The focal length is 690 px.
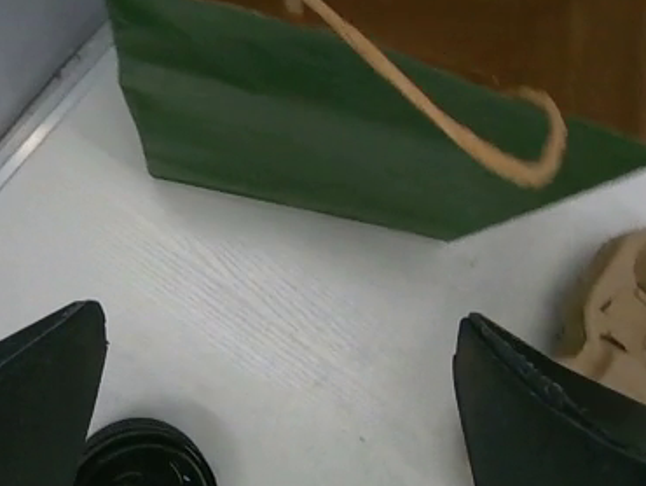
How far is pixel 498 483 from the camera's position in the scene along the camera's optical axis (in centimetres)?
11.4

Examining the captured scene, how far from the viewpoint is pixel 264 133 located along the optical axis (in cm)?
32.2

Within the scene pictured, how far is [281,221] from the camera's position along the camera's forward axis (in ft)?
1.571

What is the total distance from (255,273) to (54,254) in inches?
5.27

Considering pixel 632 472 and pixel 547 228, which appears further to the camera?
pixel 547 228

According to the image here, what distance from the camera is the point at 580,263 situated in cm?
51.2

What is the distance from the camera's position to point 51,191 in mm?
455

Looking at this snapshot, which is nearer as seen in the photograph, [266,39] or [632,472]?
[632,472]

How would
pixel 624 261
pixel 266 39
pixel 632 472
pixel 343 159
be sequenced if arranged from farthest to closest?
1. pixel 624 261
2. pixel 343 159
3. pixel 266 39
4. pixel 632 472

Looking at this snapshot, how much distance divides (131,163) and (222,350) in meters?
0.142

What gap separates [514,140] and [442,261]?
0.248m

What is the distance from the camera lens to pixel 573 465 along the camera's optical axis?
83mm

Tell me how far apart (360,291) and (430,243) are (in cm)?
6.2

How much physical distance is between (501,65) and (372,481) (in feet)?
0.931

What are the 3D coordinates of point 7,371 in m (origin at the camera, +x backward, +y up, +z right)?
(-0.101, -0.019, -0.047)

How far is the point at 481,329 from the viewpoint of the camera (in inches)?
5.05

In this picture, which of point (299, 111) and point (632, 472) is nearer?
point (632, 472)

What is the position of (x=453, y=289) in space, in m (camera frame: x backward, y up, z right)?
(-0.492, -0.033, 0.092)

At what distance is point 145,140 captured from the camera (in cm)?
37.9

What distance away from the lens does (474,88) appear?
0.715 ft

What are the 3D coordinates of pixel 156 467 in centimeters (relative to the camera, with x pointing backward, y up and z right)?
(-39.5, -13.0, -9.7)

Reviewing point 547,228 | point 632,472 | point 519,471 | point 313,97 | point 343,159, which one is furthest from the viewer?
point 547,228

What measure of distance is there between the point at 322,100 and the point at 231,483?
28.5 centimetres
